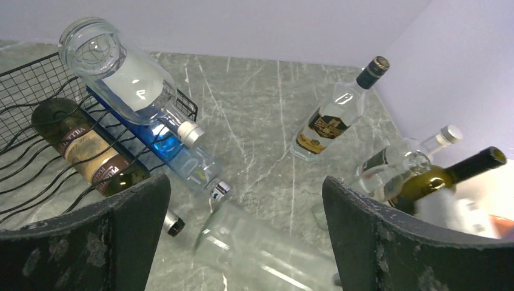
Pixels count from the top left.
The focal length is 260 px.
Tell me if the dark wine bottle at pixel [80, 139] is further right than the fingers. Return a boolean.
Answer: False
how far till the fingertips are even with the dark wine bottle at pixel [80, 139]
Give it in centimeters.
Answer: 17.2 centimeters.
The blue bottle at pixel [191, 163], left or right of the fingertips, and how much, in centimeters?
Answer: Left 10.5 centimeters.
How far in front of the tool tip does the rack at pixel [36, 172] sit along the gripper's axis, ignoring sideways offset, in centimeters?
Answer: 15.1 centimeters.
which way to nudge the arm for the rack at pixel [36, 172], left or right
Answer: Left.
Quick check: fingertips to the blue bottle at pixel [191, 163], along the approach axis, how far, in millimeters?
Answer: 176 millimeters.
